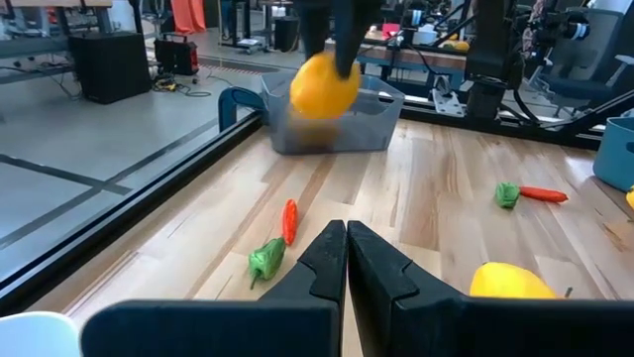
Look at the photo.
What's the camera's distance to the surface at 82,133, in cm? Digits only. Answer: 246.1
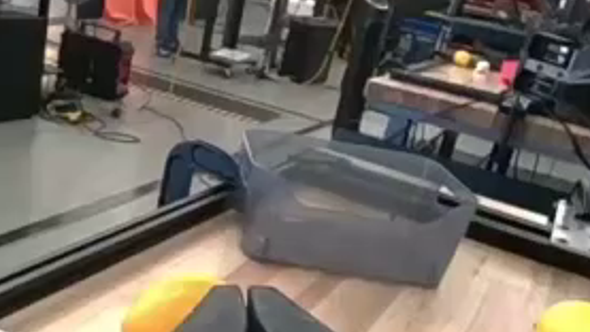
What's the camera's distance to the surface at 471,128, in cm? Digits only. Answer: 178.4
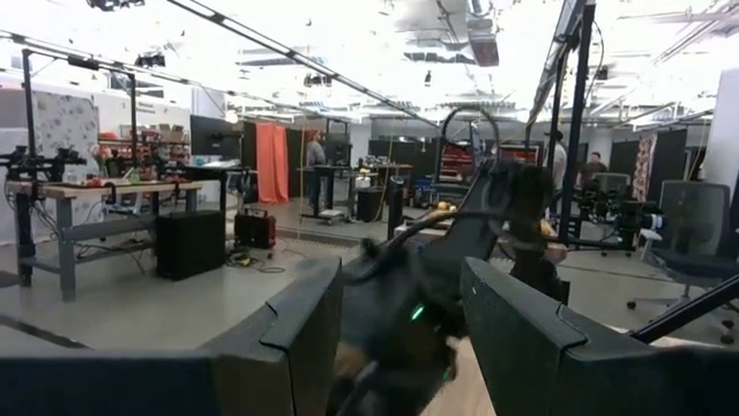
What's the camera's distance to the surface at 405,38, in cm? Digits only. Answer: 505.6
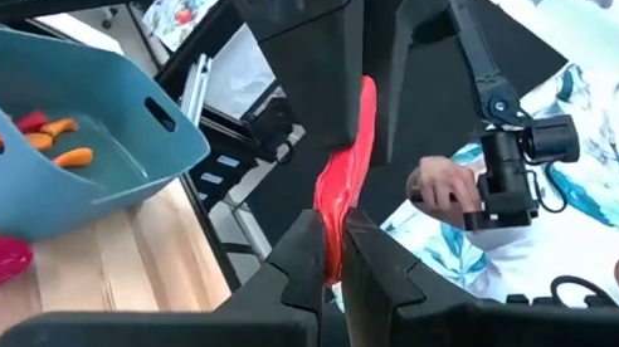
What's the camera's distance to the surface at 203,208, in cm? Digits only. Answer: 47.6
